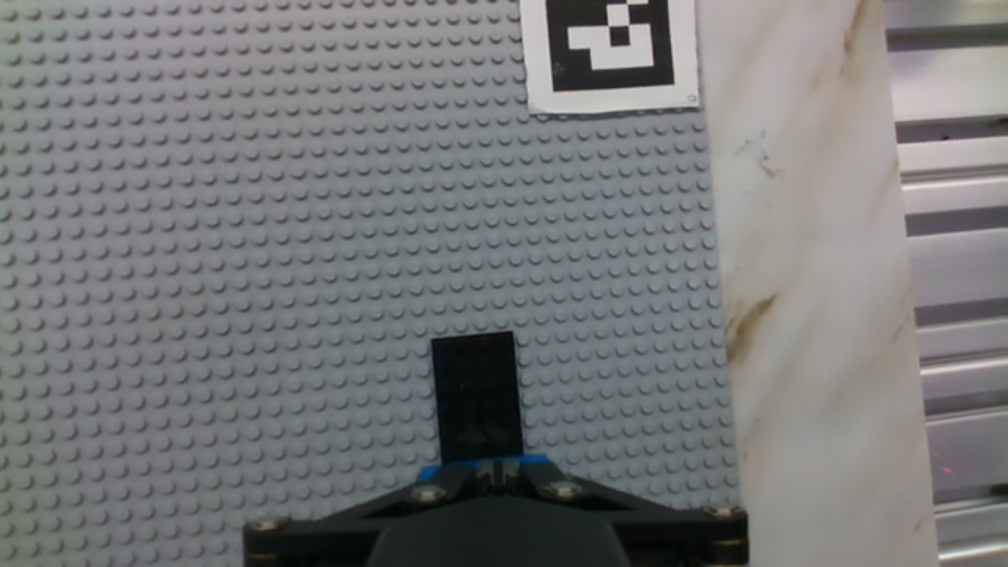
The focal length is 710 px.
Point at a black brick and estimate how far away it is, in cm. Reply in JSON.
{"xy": [478, 399], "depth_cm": 27.4}
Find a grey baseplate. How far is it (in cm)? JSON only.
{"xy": [237, 237], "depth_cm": 26.5}
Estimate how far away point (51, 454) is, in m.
0.26
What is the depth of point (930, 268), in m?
0.31
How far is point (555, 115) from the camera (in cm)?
28.3
